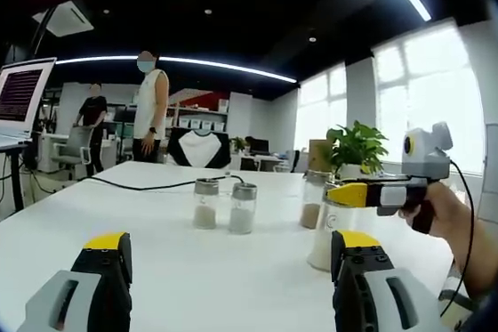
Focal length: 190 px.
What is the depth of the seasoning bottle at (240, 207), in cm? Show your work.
True span ≈ 4.1 cm
Opposite edges: (231, 207), (254, 209)
Apparent span = √((254 − 231)² + (209 − 207)²) = 23 px
Distance from the camera = focal length × true span ÷ apparent span = 190 × 4.1 ÷ 23 = 33.9 cm
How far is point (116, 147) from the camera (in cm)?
363.4
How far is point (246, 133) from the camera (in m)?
5.243
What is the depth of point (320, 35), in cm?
226.7
